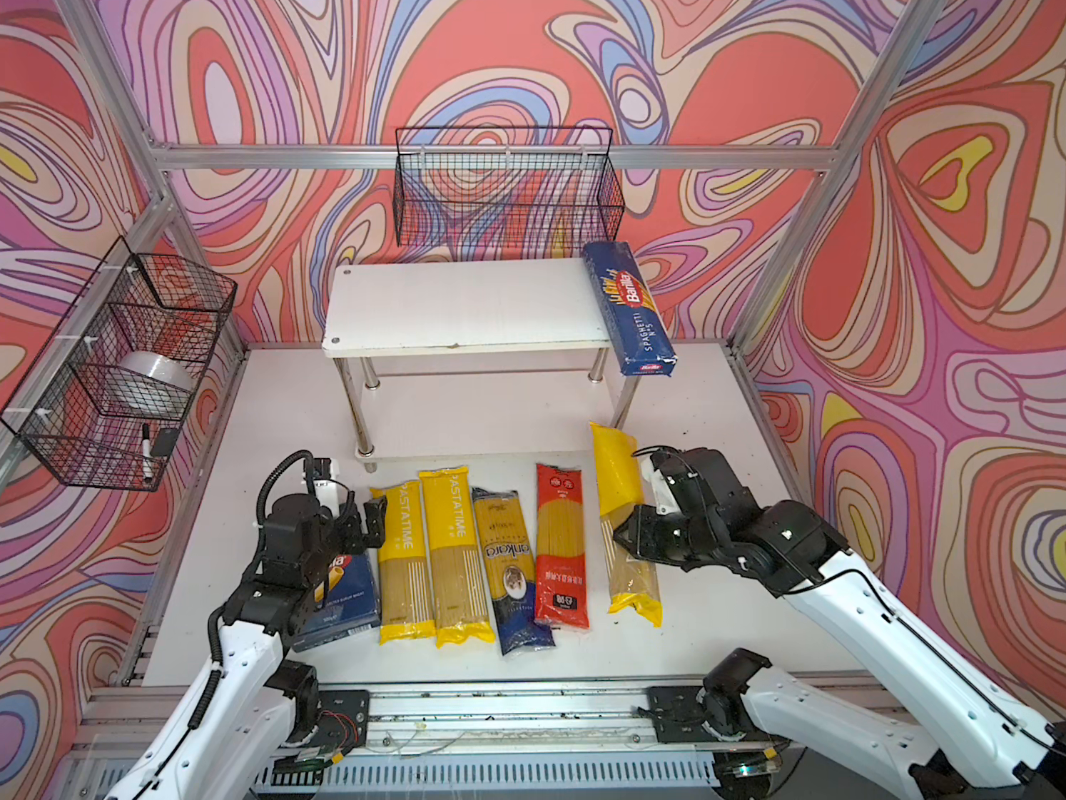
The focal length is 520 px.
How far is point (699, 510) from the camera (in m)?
0.566
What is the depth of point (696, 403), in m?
1.135
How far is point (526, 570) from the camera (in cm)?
87.4
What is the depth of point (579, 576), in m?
0.864
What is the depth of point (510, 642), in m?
0.797
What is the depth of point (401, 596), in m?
0.840
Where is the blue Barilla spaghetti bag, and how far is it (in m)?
(646, 352), 0.692 m
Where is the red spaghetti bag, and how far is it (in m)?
(561, 578), 0.854 m
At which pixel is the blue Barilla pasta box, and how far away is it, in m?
(348, 599), 0.792 m
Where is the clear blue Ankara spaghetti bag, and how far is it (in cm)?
(522, 617), 81.8 cm
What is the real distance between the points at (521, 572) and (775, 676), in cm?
36.8
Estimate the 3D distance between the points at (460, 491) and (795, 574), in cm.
57.8
